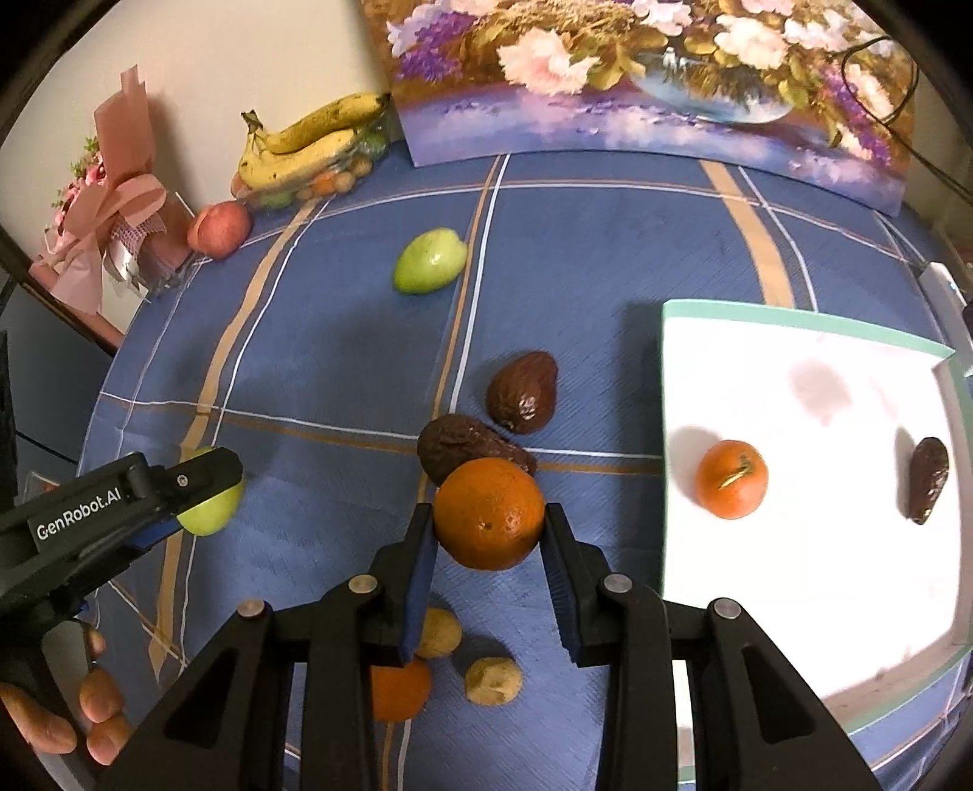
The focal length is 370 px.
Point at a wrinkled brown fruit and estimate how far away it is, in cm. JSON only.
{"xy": [522, 393], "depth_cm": 17.0}
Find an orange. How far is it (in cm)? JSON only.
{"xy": [488, 509], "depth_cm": 10.4}
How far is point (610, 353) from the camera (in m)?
0.195
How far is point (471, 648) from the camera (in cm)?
15.3
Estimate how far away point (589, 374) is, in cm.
19.3
